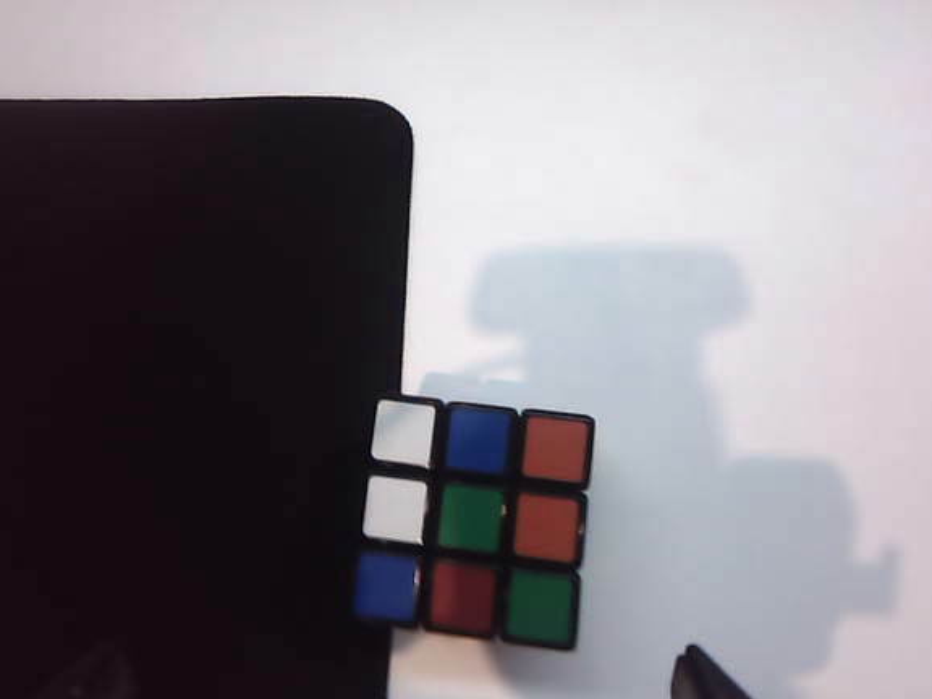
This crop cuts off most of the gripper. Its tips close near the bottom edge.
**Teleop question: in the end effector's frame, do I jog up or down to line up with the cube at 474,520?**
down

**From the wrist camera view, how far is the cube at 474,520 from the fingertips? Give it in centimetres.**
8.6 cm

